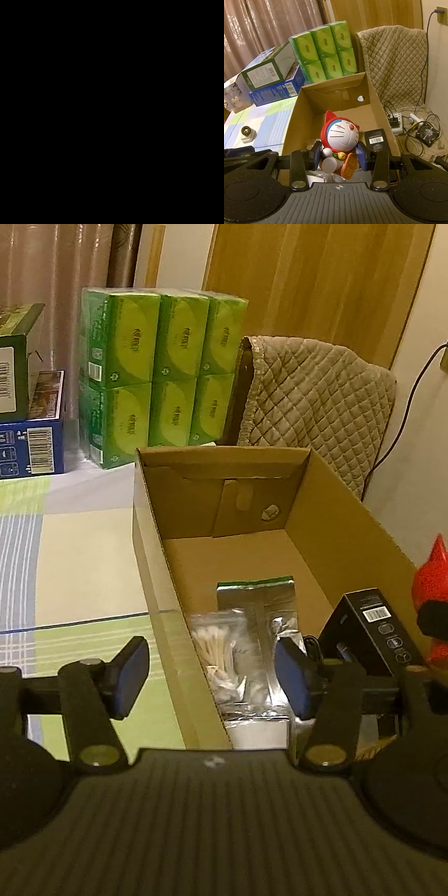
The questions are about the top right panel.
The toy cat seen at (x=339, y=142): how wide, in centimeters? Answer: ~3.3 centimeters.
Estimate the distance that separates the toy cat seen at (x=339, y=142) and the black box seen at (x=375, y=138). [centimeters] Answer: ~17.4 centimeters.
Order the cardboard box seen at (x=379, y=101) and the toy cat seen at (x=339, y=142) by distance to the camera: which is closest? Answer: The toy cat.
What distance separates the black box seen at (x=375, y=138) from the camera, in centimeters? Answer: ~28.2 centimeters.
